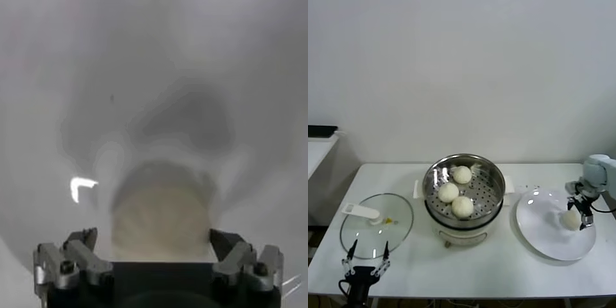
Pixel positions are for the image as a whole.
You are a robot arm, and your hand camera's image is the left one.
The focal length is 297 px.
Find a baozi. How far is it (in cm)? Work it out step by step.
Pixel: (161, 216)
Endpoints: (113, 223), (210, 223)
Size in pixels = 210 - 113 = 97 px
True size ~ 8.3 cm
Distance from the camera = focal length * true size / size in pixels = 297 * 8.3 / 97 = 25.4 cm
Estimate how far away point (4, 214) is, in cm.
24.0
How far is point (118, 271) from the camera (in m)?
0.160
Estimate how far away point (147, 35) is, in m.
0.229
